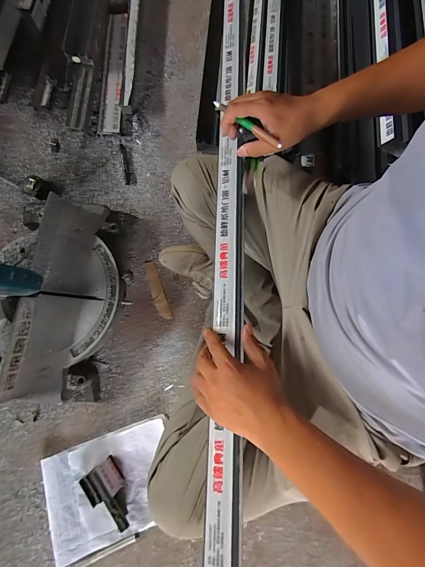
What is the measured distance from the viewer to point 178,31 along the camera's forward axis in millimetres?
915

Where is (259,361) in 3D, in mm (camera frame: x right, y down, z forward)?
(66, 101, 424)

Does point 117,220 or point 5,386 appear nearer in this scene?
point 5,386

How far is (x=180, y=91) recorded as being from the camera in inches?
35.15

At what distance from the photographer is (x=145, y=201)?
84.2 centimetres

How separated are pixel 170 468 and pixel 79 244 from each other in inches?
20.49

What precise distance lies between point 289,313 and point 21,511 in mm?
757

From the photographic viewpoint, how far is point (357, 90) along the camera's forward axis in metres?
0.394

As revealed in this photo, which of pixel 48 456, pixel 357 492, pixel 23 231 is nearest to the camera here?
pixel 357 492

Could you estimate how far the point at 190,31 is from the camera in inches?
36.56

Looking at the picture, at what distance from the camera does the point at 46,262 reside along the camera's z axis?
724 mm

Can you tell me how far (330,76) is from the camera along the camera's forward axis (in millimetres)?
782

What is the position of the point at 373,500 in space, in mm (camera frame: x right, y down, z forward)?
(154, 202, 309)

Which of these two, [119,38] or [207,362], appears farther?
[119,38]

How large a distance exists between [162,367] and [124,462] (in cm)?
21.7

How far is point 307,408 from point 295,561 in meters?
0.513

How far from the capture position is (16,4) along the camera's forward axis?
2.647ft

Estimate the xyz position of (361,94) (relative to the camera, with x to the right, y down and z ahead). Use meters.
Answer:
(0.211, -0.268, 0.393)

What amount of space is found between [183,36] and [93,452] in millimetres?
1238

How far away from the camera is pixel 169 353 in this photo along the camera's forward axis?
0.788 meters

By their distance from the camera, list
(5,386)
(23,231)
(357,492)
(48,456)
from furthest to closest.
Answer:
(23,231) → (48,456) → (5,386) → (357,492)

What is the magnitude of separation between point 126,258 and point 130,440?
438 mm

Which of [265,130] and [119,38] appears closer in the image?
[265,130]
